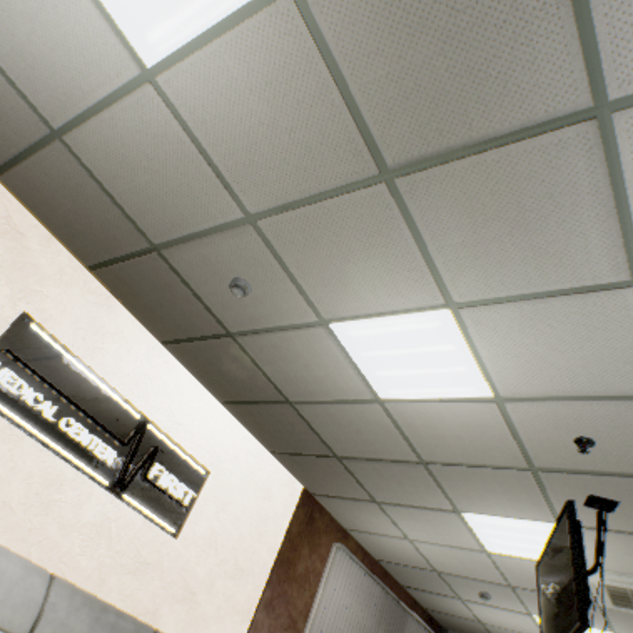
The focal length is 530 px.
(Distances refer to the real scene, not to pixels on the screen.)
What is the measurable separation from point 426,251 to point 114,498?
136 inches

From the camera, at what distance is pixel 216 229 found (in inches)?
147

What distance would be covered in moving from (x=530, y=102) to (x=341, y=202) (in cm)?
110

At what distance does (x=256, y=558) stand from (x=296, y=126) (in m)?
4.91

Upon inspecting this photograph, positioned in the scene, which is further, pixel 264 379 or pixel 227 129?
pixel 264 379

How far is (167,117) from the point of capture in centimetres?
314

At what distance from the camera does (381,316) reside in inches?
150

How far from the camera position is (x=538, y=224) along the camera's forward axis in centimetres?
285

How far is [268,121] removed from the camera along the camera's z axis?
293 centimetres

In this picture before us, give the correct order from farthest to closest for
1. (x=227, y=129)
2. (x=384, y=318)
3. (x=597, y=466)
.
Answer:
1. (x=597, y=466)
2. (x=384, y=318)
3. (x=227, y=129)

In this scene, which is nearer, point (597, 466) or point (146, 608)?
point (597, 466)

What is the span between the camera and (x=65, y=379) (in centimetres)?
433

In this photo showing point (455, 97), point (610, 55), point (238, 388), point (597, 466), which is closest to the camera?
point (610, 55)

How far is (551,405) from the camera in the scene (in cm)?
386

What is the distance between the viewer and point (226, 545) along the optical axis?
5605 mm

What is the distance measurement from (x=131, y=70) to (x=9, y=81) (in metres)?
0.99

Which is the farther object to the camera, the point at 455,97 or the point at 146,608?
the point at 146,608

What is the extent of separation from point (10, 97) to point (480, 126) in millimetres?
2903

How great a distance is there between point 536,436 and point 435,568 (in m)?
4.08

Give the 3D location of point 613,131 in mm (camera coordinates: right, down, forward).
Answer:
(1259, -780, 2415)

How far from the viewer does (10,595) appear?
11.7ft

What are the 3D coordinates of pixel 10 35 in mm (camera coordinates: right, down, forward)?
(-1757, -1597, 3083)

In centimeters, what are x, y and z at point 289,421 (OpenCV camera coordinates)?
(-29, 111, 550)
